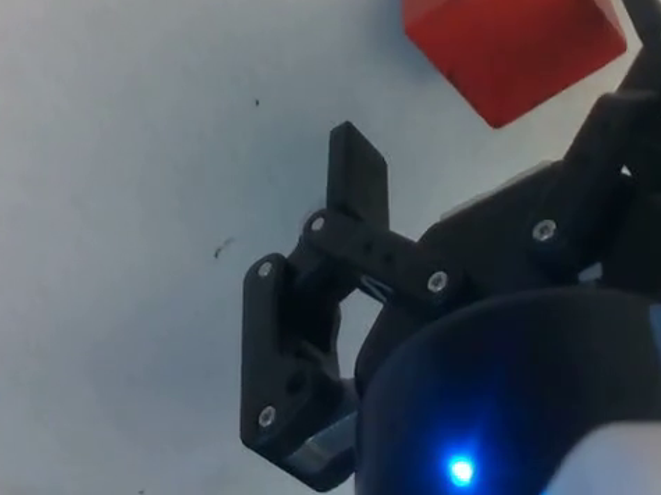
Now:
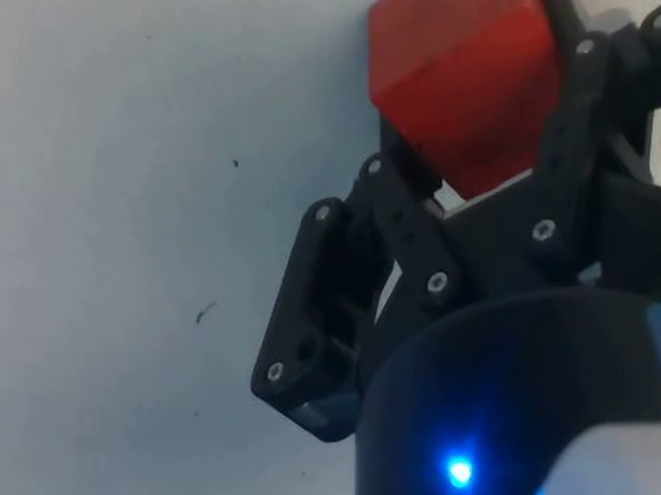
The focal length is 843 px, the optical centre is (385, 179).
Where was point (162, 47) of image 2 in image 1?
out of view
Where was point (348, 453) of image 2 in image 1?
hidden
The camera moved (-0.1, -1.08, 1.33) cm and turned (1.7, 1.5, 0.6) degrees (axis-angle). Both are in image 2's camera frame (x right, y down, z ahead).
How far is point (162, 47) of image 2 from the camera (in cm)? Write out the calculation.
Same point in image 1: out of view, so can't triangulate
Estimated depth: about 26.9 cm
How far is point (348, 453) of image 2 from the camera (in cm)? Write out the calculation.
Same point in image 1: hidden, so can't triangulate
Estimated depth: about 42.1 cm
